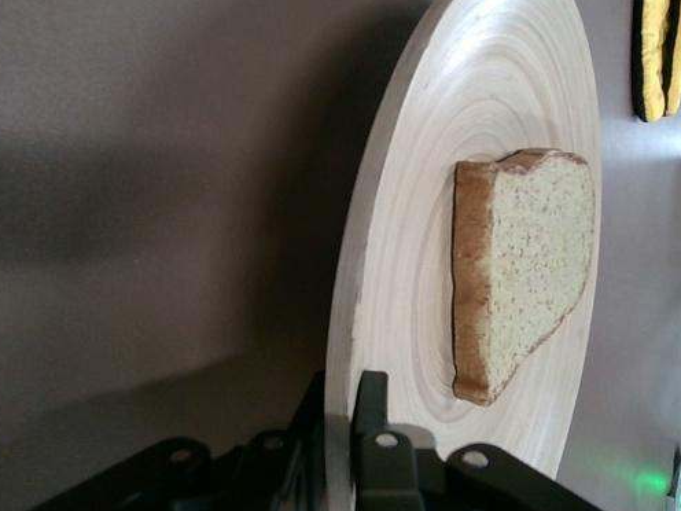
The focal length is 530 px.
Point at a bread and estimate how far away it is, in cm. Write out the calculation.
Pixel: (518, 271)
Opposite edges: (523, 150), (523, 361)
Size in the image = 361 - 150 = 211 px
Actual size ≈ 11.0 cm
Depth = focal length · actual size / size in the image = 530 · 11.0 / 211 = 27.6 cm
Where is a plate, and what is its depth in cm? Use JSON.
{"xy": [459, 120], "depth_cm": 23.3}
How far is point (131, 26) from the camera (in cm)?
14.7
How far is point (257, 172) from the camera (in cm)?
18.5
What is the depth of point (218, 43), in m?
0.170
